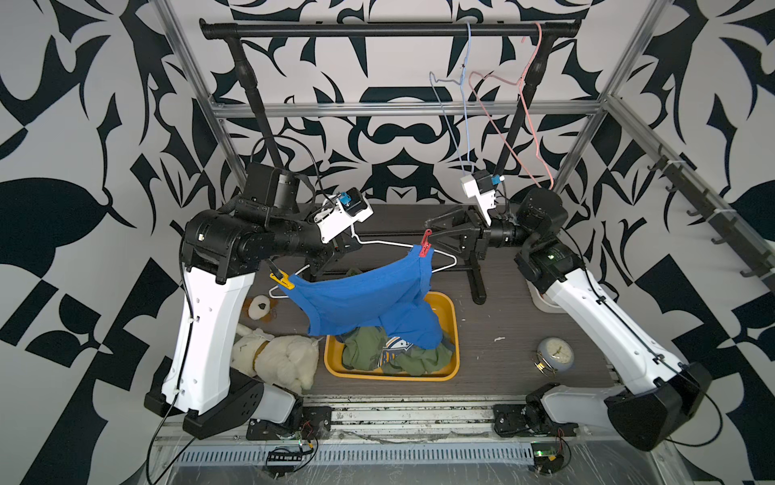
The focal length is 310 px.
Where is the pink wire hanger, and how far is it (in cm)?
(520, 161), 115.3 cm
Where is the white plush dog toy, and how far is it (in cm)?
(290, 362), 74.1 cm
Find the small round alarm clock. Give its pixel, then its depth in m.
(558, 352), 0.827 m
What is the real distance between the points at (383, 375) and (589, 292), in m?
0.558
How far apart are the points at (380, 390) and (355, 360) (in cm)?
10.9
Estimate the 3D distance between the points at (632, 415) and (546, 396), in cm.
23.2
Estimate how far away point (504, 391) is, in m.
0.816
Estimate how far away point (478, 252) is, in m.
0.544
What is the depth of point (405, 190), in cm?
121.6
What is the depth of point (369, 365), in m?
0.788
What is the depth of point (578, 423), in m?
0.580
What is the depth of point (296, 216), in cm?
46.1
